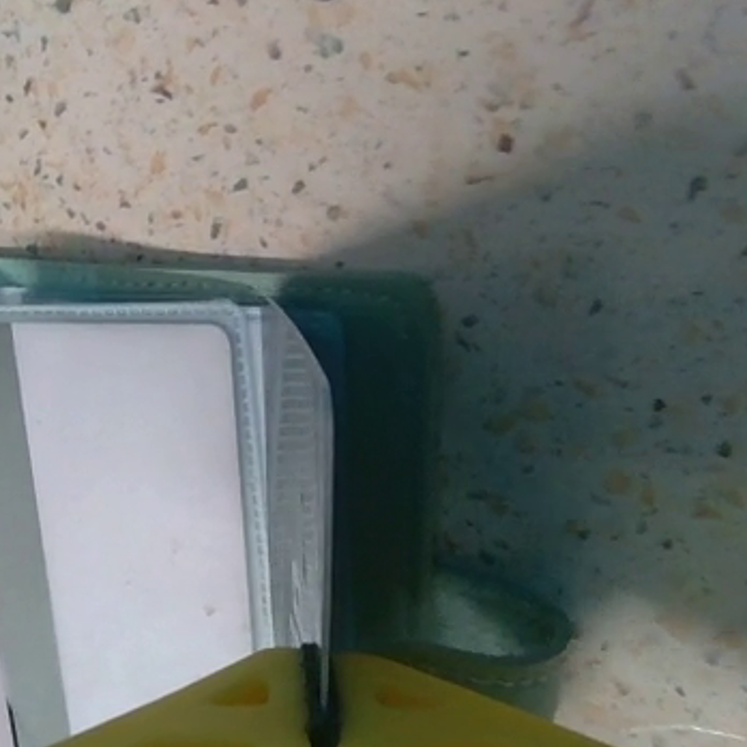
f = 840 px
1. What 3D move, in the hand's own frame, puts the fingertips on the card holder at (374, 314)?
7 millimeters right, 30 millimeters up, 39 millimeters forward.
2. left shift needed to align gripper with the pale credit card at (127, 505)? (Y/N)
Y
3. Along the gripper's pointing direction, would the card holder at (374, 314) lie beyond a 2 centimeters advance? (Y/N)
Y
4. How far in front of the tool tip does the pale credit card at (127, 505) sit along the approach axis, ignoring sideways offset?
Approximately 47 millimeters.
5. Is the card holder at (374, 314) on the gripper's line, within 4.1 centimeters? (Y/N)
Y
